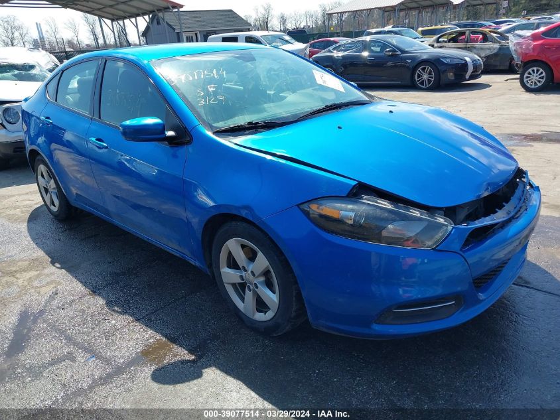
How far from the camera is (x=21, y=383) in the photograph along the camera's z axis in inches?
95.8

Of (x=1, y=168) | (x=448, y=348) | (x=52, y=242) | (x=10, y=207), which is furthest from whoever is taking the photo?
(x=1, y=168)

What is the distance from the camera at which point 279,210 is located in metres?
2.21

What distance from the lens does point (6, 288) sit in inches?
136

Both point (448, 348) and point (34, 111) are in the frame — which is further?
point (34, 111)

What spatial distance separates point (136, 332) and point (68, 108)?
86.5 inches

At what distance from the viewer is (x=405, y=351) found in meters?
2.44

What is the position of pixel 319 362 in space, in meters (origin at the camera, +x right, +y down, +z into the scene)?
(0.21, 0.82, 2.41)

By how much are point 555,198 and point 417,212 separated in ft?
9.92

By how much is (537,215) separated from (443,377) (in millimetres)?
1072

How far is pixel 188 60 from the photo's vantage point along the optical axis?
3199mm

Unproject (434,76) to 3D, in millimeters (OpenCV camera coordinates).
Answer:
(4033, -3472, 11698)

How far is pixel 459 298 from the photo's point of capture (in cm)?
211

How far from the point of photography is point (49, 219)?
481cm

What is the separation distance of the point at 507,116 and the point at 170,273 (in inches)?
283

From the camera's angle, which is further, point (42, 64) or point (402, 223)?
point (42, 64)

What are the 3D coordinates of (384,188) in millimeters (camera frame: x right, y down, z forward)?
(498, -101, 2143)

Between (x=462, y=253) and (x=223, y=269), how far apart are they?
1336mm

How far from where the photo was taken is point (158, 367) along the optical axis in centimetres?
247

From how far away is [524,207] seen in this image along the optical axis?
2478 mm

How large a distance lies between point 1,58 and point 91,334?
25.2 feet

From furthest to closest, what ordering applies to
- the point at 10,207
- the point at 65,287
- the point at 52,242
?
1. the point at 10,207
2. the point at 52,242
3. the point at 65,287
